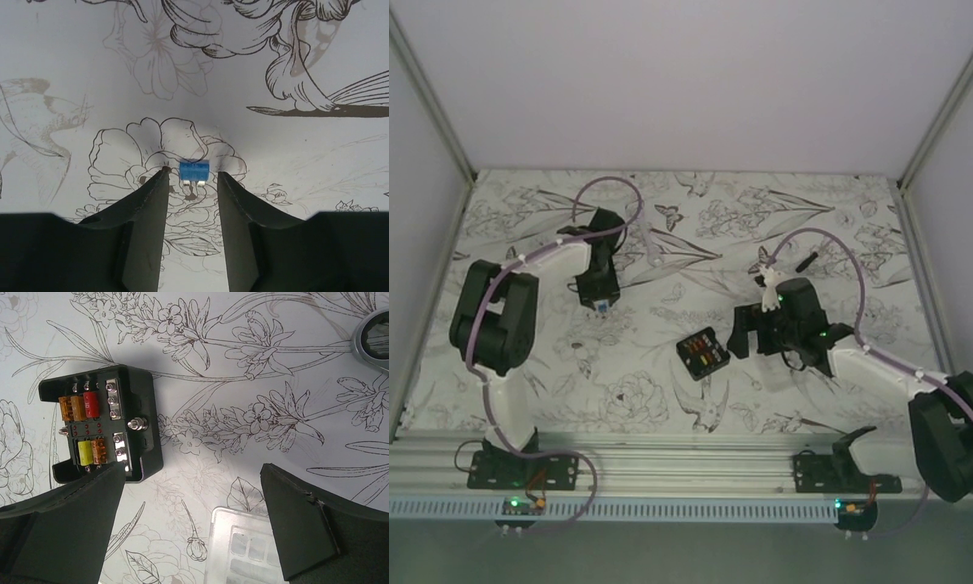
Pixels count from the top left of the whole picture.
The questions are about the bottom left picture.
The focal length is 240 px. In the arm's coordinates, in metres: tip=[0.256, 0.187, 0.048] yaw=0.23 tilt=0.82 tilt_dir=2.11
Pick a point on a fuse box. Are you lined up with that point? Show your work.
Fuse box: at (100, 423)
Going straight down, the gripper lands at: (206, 456)
Offset right in the image ≈ -0.079 m
Offset up in the image ≈ 0.027 m
Image right, in the arm's axes = (cos(yaw), sin(yaw)) = (cos(0.23), sin(0.23)) = (0.974, 0.228)
Image up, in the arm's axes = (-sin(yaw), cos(yaw)) = (-0.228, 0.974)
Move = offset right × image right + offset up × image up = -0.079 × (0.974, 0.228) + 0.027 × (-0.228, 0.974) = (-0.083, 0.008) m
Target = tip + move = (0.256, 0.187) + (-0.083, 0.008) = (0.173, 0.195) m
Length of the move = √((-0.083)² + 0.008²) = 0.083 m
Lined up (within 0.02 m)? 0.083 ≥ 0.02, so no
